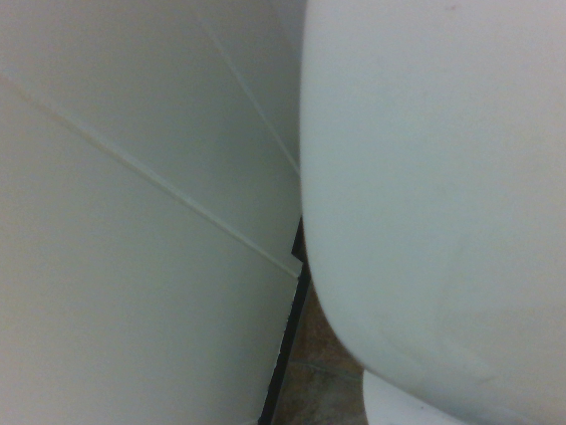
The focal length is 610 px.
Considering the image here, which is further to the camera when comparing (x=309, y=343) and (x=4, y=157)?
(x=309, y=343)

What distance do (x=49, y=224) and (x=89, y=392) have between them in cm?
12.7

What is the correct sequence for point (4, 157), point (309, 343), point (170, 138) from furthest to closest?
point (309, 343), point (170, 138), point (4, 157)

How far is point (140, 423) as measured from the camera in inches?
18.35

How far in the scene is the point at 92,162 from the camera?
351 mm

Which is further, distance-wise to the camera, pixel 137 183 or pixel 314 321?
pixel 314 321

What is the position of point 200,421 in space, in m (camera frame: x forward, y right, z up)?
(0.581, -0.079, -0.200)

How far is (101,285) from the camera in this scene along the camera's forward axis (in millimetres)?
381

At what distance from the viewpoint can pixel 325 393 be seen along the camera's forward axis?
866 millimetres

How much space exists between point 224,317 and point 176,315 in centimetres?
10.6

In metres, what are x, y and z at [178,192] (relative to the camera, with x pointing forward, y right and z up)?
(0.447, -0.077, 0.015)

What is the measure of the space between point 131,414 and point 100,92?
9.46 inches

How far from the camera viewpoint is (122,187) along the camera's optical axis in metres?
0.382

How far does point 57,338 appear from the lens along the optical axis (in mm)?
352

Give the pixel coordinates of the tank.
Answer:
(452,184)

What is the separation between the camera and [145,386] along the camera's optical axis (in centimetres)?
46.0

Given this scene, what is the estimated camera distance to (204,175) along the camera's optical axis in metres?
0.482

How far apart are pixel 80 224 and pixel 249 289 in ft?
1.001
